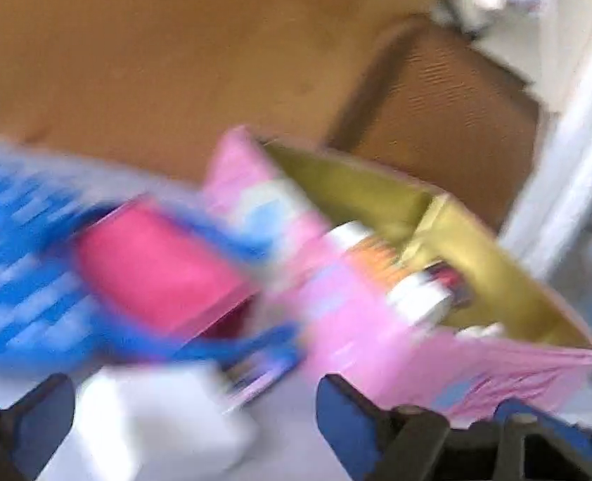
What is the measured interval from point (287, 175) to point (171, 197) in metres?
0.143

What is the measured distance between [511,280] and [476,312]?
0.174 feet

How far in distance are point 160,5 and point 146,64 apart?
0.057m

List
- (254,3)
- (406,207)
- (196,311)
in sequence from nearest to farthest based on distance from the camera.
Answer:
1. (196,311)
2. (254,3)
3. (406,207)

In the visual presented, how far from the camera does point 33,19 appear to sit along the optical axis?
379 mm

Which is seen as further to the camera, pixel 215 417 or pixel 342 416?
pixel 215 417

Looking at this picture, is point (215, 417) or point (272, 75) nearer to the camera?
point (215, 417)

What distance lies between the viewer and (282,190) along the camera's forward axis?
0.384 m

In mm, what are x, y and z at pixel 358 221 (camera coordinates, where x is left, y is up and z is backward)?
(-75, 23, -634)

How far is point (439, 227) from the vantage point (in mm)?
655

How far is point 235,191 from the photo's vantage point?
1.492 ft

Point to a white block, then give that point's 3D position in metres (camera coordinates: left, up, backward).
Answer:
[160, 435], at (0.050, -0.075, -0.189)

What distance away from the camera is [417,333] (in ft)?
0.924

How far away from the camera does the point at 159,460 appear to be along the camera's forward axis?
187 mm

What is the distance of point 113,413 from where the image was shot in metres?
0.189

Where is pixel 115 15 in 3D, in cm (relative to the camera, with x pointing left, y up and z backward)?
(14.8, 19.8, -40.9)

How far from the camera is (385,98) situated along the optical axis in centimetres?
56.3

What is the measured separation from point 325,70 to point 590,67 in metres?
0.473
